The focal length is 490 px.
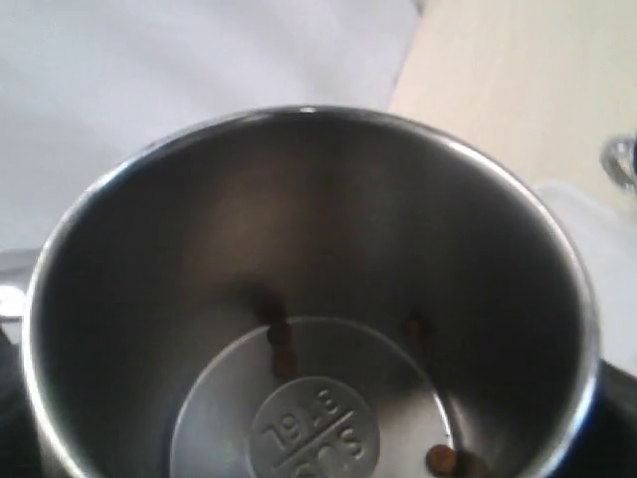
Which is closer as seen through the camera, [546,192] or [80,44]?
[80,44]

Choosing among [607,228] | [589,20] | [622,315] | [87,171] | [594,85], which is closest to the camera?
[622,315]

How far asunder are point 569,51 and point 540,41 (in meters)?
0.045

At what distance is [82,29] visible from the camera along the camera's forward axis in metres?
0.400

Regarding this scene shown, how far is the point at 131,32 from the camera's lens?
1.404 ft

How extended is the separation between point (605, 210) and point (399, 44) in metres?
0.403

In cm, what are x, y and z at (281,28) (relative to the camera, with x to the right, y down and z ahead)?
(-3.9, -20.6, 54.0)

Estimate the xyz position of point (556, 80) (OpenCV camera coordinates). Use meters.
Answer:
(0.238, -0.135, 0.490)

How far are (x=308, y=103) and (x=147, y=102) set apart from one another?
19.5cm

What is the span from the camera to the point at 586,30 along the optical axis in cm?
49.8

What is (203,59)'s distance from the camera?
1.556 feet

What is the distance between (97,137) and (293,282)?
346mm

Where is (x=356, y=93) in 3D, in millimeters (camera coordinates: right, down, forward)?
(51, -158, 627)

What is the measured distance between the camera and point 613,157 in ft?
1.328

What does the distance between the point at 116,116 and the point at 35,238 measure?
0.118 meters

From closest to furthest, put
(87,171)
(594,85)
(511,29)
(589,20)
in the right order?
(87,171) → (594,85) → (589,20) → (511,29)

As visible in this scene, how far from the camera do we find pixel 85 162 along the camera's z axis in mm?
398

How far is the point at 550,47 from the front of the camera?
52.0 cm

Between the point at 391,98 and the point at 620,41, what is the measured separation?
275 mm

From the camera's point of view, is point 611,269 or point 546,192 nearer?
point 611,269

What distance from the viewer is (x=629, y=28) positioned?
18.20 inches

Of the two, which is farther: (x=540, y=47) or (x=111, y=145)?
(x=540, y=47)

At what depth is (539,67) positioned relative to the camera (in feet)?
1.689
